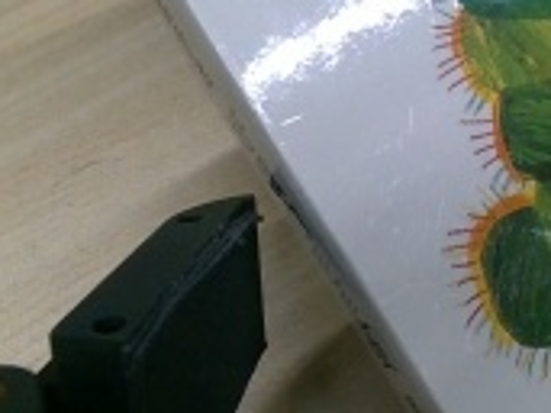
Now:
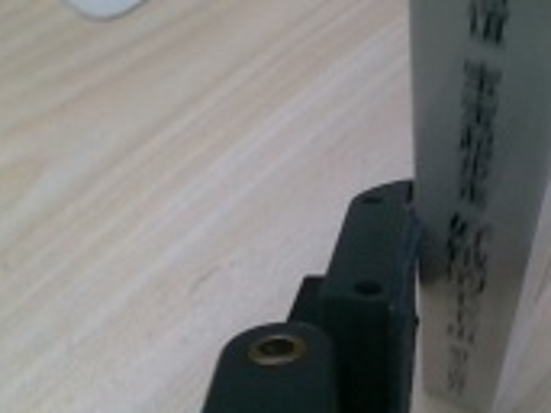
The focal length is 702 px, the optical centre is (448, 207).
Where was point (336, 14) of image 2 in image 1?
out of view
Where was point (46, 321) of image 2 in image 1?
out of view
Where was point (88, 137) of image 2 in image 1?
out of view
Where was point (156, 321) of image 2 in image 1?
[0, 214]
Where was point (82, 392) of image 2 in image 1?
out of view
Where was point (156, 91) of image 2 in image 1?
out of view
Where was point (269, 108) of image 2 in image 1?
out of view
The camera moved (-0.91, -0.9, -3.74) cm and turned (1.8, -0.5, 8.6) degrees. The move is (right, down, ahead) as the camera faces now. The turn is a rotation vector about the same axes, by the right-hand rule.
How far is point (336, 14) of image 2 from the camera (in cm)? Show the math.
In image 1: out of view, so can't triangulate
Depth: about 21.4 cm
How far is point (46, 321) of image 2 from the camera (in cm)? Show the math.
In image 1: out of view, so can't triangulate
Depth: about 15.9 cm
